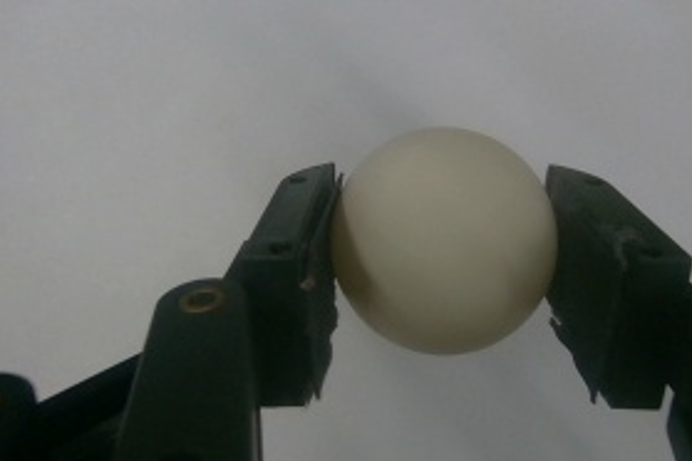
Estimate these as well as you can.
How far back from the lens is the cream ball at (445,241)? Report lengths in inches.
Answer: 3.3 in.
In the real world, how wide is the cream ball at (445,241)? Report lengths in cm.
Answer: 3.7 cm.
